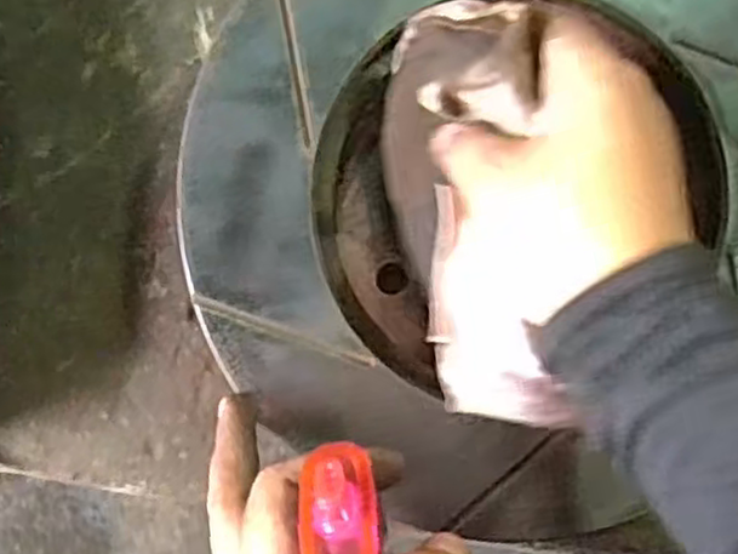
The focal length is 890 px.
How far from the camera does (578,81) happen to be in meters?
0.291

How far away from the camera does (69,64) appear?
36.2 centimetres

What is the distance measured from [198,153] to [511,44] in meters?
0.114

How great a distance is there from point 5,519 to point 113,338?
0.270m

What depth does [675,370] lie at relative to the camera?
25.5 centimetres

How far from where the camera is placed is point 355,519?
238 millimetres

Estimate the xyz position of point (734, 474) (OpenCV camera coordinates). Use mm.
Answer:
(96, 54, 247)

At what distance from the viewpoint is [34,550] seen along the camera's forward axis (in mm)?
558

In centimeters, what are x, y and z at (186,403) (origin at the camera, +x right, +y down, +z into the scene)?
(-7.7, 5.3, 36.3)

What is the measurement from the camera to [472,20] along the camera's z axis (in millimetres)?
315

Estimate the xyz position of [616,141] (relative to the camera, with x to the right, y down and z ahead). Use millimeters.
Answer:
(73, -40, 286)

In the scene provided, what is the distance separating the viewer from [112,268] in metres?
0.360

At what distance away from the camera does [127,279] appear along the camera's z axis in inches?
14.22

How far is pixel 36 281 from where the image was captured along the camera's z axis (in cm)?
35.2
